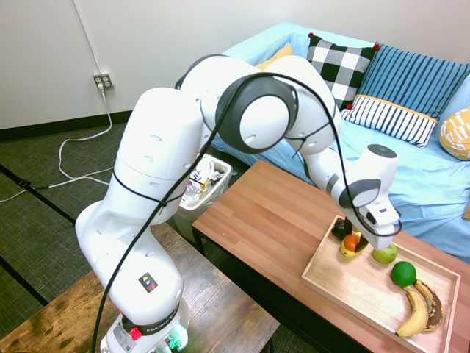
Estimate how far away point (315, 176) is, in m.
0.724
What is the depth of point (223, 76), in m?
0.387
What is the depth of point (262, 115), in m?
0.353
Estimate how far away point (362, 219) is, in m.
0.786
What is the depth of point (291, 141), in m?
0.520
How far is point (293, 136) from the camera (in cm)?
50.0
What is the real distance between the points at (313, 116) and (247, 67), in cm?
13.6
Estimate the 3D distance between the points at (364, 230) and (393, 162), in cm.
21.3
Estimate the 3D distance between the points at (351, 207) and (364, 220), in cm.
14.1
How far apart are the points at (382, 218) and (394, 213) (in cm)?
3.6
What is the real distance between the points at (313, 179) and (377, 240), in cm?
22.1
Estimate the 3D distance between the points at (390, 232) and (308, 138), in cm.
40.4
